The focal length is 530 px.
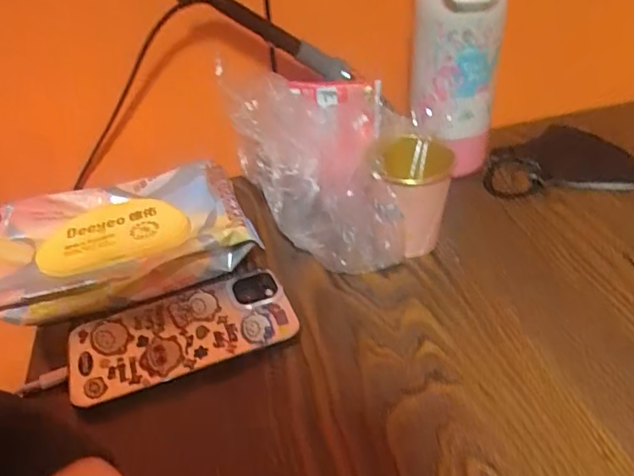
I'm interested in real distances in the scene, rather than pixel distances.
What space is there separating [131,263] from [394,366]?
0.658 ft

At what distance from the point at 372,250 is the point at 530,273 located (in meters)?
0.116

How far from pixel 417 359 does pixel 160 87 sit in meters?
0.309

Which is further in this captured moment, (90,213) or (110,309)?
(90,213)

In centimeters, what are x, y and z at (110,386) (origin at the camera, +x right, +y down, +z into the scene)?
(-12.8, 9.2, 32.8)

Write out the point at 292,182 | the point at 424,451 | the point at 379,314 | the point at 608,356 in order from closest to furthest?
1. the point at 424,451
2. the point at 608,356
3. the point at 379,314
4. the point at 292,182

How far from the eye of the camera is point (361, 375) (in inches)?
13.14

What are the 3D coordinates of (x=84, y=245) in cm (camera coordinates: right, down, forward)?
(-18.1, 0.6, 41.0)

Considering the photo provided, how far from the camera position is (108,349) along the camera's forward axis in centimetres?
35.2

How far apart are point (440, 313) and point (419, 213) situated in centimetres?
7.5

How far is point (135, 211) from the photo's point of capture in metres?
0.440

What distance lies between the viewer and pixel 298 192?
42.1 centimetres

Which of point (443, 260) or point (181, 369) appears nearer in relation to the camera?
point (181, 369)

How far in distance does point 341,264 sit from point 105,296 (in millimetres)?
171

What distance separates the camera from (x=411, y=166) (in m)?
0.405

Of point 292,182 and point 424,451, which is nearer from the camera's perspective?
point 424,451

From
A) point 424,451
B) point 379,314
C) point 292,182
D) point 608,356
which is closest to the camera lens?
point 424,451

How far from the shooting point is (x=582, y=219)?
42.5 cm

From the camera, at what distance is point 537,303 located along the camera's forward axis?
36.1cm

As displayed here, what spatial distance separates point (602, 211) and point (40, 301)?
17.08 inches

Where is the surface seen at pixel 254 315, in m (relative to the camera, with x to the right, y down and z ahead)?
(-0.044, 0.054, 0.368)

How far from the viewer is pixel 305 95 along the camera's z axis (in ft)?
1.495

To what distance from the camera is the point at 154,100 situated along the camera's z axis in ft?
1.556
